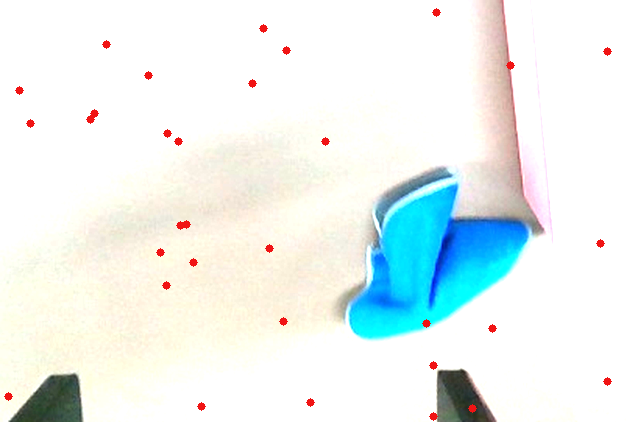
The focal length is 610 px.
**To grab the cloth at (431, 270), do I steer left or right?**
right

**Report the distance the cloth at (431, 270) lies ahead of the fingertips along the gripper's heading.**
approx. 13.2 inches

